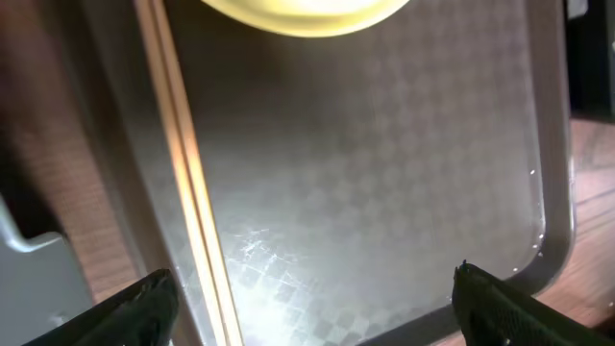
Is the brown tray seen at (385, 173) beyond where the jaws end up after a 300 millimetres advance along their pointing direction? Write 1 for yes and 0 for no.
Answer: 0
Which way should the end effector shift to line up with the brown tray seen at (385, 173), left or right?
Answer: right
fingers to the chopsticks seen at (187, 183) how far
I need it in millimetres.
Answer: 102
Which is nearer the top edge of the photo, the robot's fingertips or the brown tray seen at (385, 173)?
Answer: the brown tray seen at (385, 173)
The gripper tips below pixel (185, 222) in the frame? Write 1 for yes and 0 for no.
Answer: 1
